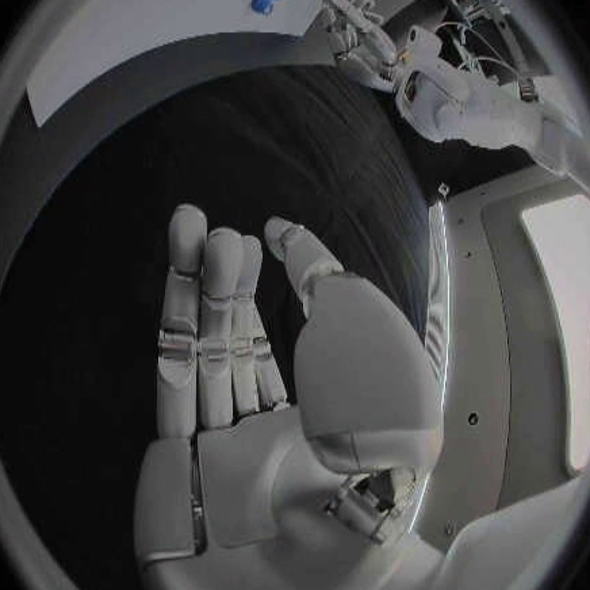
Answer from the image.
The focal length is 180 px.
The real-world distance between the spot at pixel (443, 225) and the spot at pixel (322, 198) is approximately 2.4m.
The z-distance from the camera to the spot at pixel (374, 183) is 1.3m.
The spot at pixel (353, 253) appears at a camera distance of 1.1m.
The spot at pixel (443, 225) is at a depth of 2.1m.
